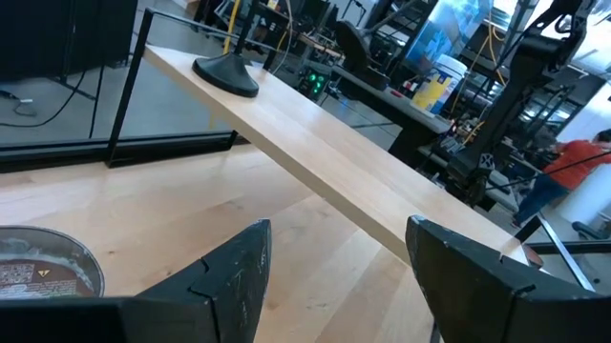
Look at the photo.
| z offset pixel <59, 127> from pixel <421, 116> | 615 mm |
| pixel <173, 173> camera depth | 398 mm |
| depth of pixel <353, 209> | 219 mm |
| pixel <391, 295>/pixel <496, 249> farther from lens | Pixel <391, 295> |
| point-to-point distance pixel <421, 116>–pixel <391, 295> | 800 mm |
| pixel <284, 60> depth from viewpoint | 4732 mm |
